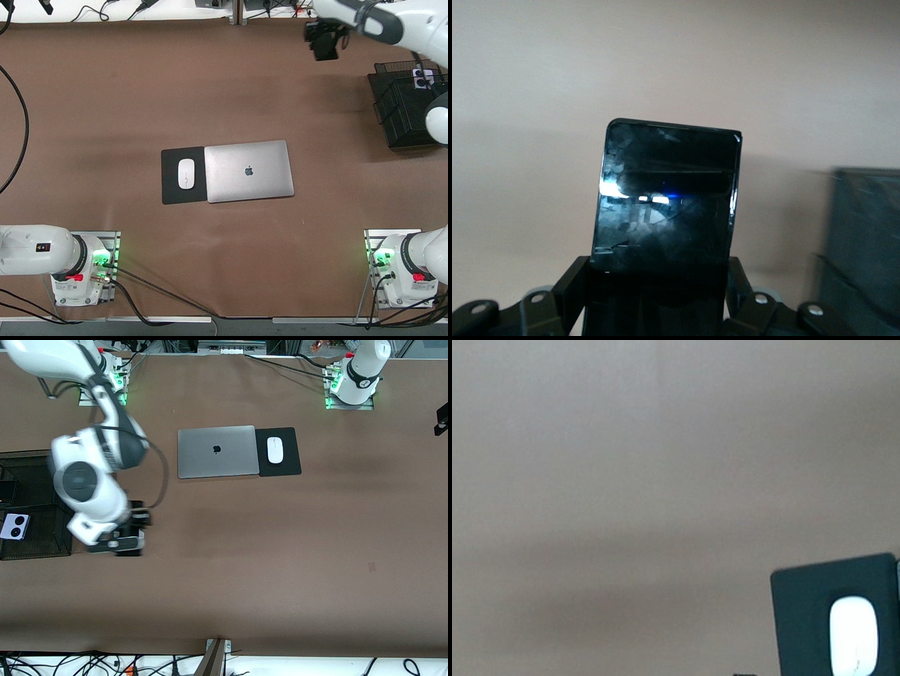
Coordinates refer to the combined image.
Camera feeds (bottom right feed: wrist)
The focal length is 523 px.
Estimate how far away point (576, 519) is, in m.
0.654
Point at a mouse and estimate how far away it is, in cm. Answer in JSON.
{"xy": [853, 640], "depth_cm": 66.5}
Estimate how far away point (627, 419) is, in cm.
63.6
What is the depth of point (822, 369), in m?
0.626
